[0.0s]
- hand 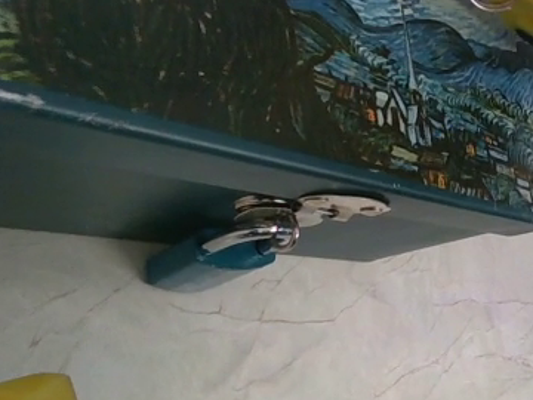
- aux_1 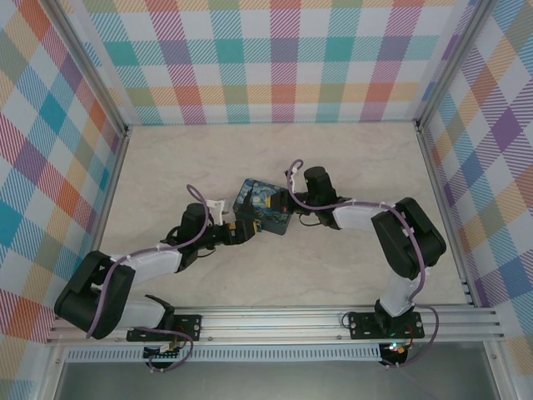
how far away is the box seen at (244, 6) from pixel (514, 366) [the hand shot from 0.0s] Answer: 8.9 in
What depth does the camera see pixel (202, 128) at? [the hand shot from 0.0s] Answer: 3.5 in
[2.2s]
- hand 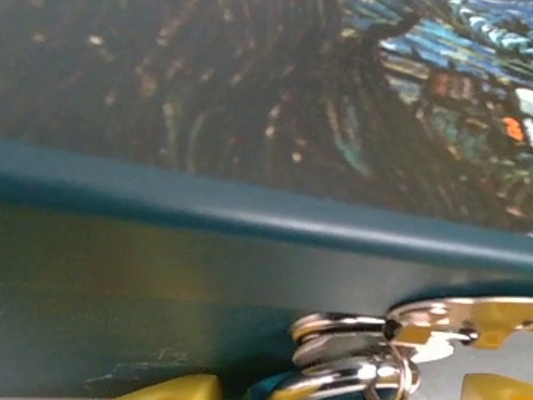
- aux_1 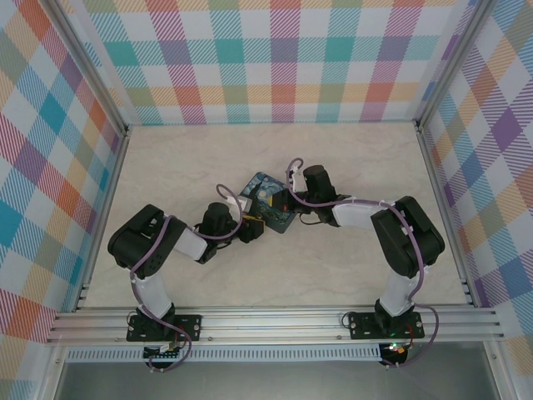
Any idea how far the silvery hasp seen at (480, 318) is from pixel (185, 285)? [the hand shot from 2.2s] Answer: 1.2 in
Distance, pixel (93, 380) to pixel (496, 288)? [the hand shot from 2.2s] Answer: 2.5 in
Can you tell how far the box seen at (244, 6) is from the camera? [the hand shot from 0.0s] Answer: 3.9 in
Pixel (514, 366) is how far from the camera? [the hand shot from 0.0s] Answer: 10.1 in
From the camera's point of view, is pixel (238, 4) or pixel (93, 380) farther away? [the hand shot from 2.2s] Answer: pixel (93, 380)
